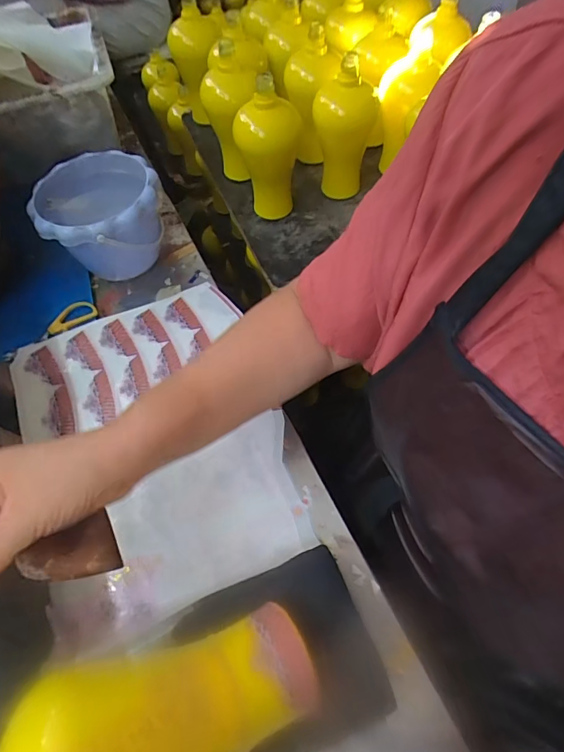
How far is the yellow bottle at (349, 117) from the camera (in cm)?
69.3
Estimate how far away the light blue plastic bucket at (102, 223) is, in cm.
58.1
